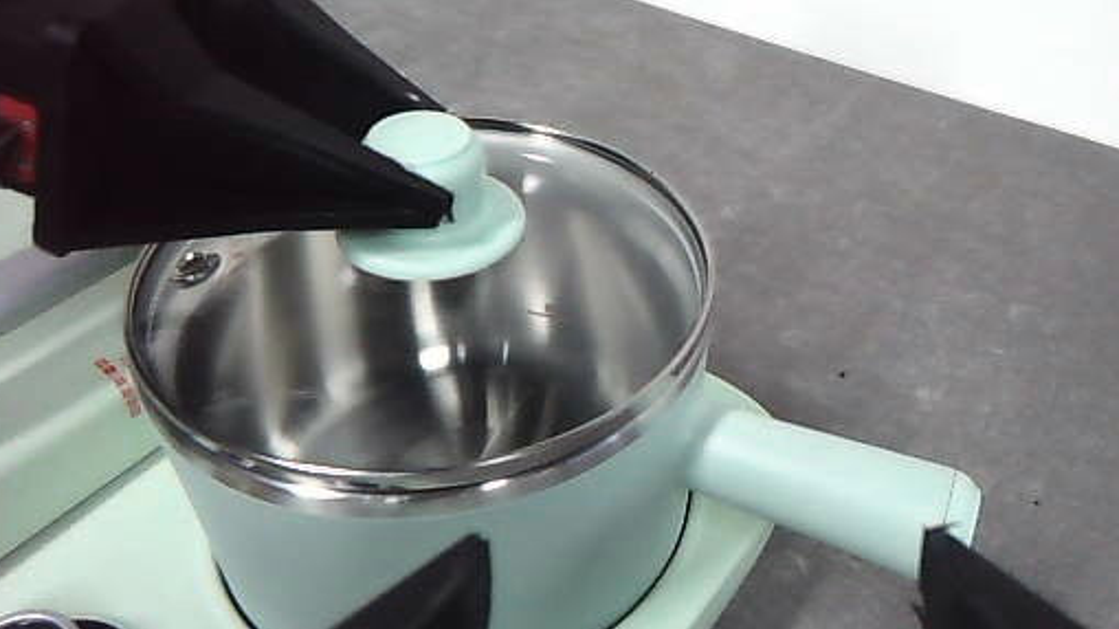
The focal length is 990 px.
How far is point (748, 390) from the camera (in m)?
0.458
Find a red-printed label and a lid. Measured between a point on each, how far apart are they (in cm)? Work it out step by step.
Red-printed label: at (106, 363), depth ≈ 32.1 cm
Lid: at (286, 363), depth ≈ 26.9 cm
Gap in the image plane ≈ 8.0 cm
Depth gap = 32.1 - 26.9 = 5.2 cm
Straight-line distance = √(gap in the image plane² + depth gap²) = √(8.0² + 5.2²) = 9.5 cm
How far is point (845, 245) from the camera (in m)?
0.545
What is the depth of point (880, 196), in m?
0.583
